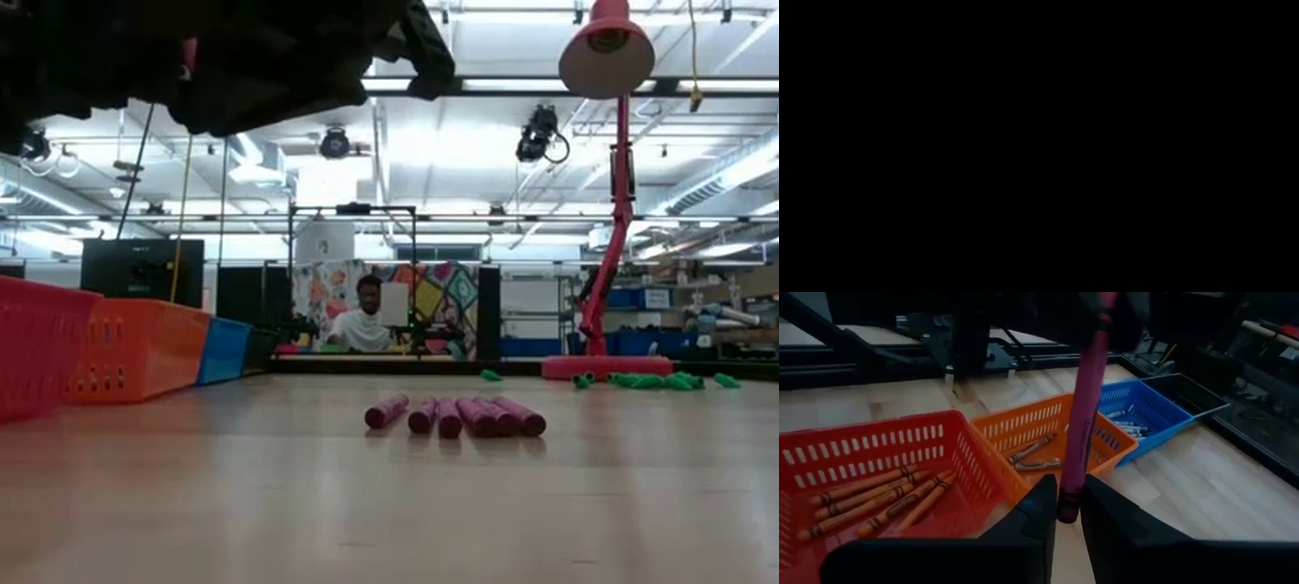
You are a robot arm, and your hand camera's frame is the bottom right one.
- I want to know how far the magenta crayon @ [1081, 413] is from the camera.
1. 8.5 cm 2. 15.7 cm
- 1
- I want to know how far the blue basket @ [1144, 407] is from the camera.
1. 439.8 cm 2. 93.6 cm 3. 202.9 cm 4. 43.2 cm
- 4
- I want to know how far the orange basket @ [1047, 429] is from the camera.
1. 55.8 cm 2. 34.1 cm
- 2
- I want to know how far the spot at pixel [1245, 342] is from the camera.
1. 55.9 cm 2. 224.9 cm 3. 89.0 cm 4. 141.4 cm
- 2
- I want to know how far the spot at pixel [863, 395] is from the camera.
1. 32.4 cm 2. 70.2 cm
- 1
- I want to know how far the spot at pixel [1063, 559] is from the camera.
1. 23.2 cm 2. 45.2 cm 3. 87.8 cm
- 1
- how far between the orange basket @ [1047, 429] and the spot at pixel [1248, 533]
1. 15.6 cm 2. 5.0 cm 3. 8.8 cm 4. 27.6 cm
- 4
